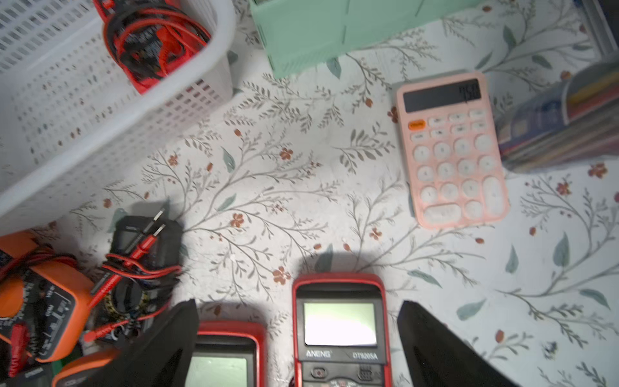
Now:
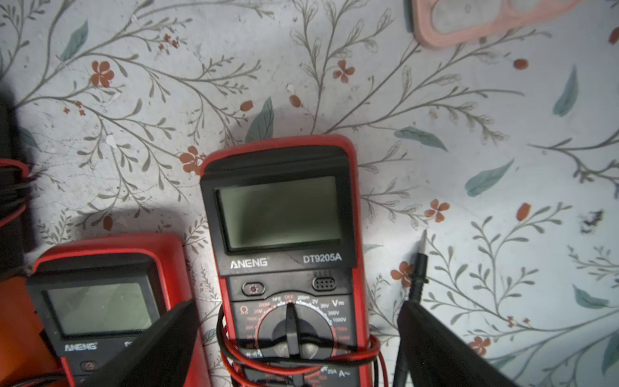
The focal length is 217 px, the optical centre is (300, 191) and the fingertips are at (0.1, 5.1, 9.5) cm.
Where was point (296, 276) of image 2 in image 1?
[347, 367]
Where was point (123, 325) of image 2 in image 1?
out of view
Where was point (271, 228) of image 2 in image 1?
[334, 332]
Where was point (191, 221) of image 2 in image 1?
[272, 315]
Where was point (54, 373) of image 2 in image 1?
out of view
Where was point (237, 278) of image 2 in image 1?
[309, 364]
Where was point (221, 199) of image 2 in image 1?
[304, 309]
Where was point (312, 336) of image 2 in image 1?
out of view
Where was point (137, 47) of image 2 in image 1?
[260, 208]
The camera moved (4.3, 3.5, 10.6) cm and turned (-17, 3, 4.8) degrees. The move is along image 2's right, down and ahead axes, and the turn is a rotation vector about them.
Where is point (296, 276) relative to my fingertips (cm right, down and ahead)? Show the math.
Same point in image 1: (347, 367)
Lens distortion: small
Corrected for the turn = (347, 367) rotated by (17, -3, -4.8) degrees = (338, 275)
Shift in x = 338 - 296 = 42 px
Pixels from centre = 338 - 300 = 38 px
Depth = (focal length * move right - pixels from centre * move ahead) / shift = (217 * 4.3 - 38 * 10.6) / 42 = (933.1 - 402.8) / 42 = 530.3 / 42 = 12.6 cm
Right of the camera: about -0.2 cm
Down from the camera: about 4.6 cm
Offset = (right, down, depth) - fingertips = (-0.2, 4.6, 12.6) - (0.1, 5.1, 9.5) = (-0.3, -0.5, 3.1) cm
Would the fingertips close on that exact spot? no
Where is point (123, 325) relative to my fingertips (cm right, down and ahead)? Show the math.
Same point in image 1: out of view, so can't triangulate
Depth: about 13.9 cm
Right of the camera: about -11.4 cm
Down from the camera: about 8.0 cm
Offset = (right, down, depth) - fingertips = (-11.4, 8.0, 13.9) - (0.1, 5.1, 9.5) = (-11.5, 2.9, 4.4) cm
Would the fingertips close on that exact spot? no
